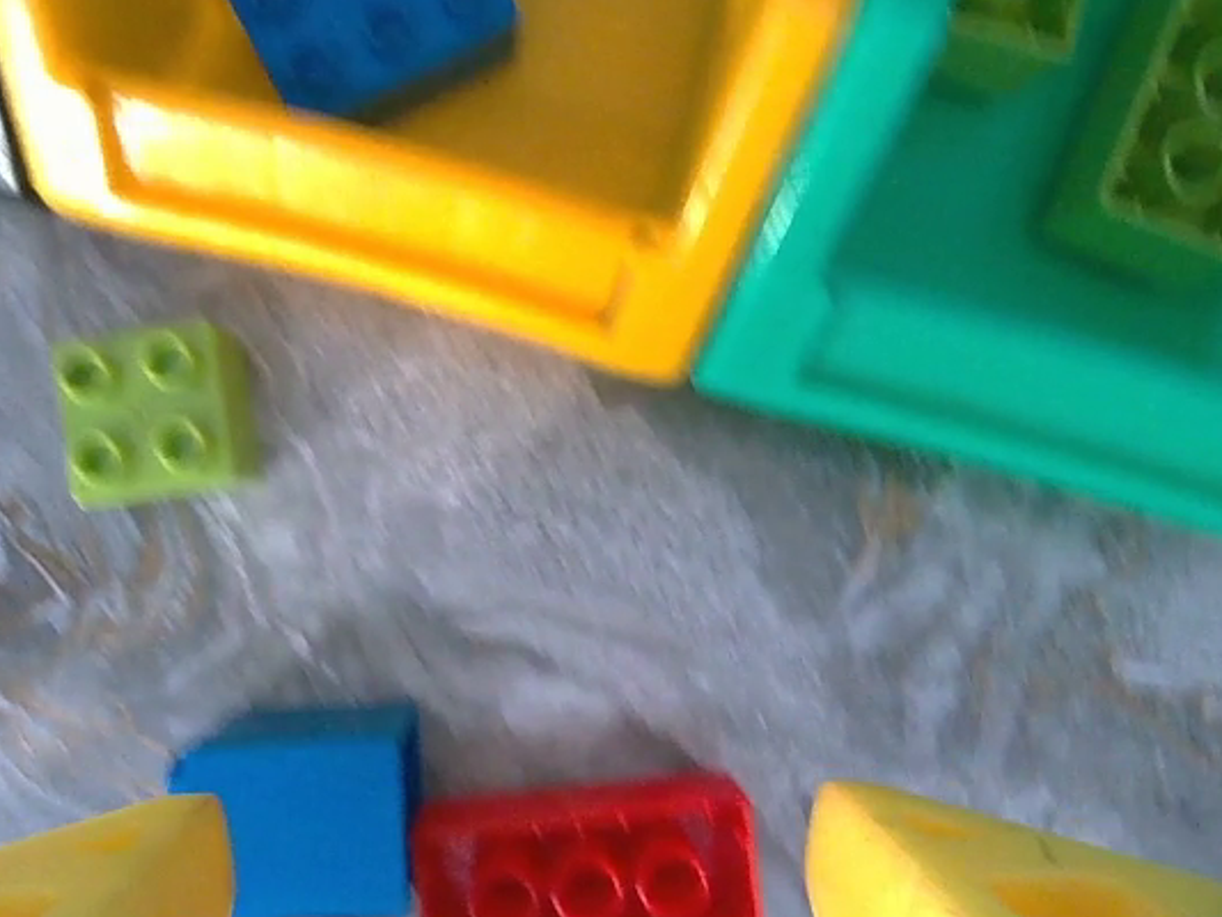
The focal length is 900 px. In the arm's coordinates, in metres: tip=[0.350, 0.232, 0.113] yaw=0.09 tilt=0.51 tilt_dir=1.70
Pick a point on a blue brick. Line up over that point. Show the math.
Blue brick: pixel (296, 810)
Going straight down, the gripper lands at: (526, 692)
Gap right in the picture ~ -0.041 m
Gap up in the picture ~ -0.015 m
Picture right, in the arm's axes = (cos(yaw), sin(yaw)) = (cos(0.09), sin(0.09)) = (0.996, 0.090)
Picture up, in the arm's axes = (-sin(yaw), cos(yaw)) = (-0.090, 0.996)
Move = gap right * picture right + gap up * picture up = -0.041 * (0.996, 0.090) + (-0.015) * (-0.090, 0.996) = (-0.039, -0.019) m
Target = tip + move = (0.350, 0.232) + (-0.039, -0.019) = (0.311, 0.213) m
Length of the move = sqrt((-0.039)**2 + (-0.019)**2) = 0.043 m
Lined up to begin with (within 0.02 m)? 0.043 >= 0.02, so no
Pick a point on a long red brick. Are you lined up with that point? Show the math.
Long red brick: pixel (588, 879)
Going straight down, the gripper lands at: (526, 692)
Gap right in the picture ~ 0.011 m
Gap up in the picture ~ -0.034 m
Picture right, in the arm's axes = (cos(yaw), sin(yaw)) = (cos(0.09), sin(0.09)) = (0.996, 0.090)
Picture up, in the arm's axes = (-sin(yaw), cos(yaw)) = (-0.090, 0.996)
Move = gap right * picture right + gap up * picture up = 0.011 * (0.996, 0.090) + (-0.034) * (-0.090, 0.996) = (0.014, -0.033) m
Target = tip + move = (0.350, 0.232) + (0.014, -0.033) = (0.364, 0.199) m
Length of the move = sqrt(0.014**2 + (-0.033)**2) = 0.036 m
Lined up (within 0.02 m)? 0.036 >= 0.02, so no
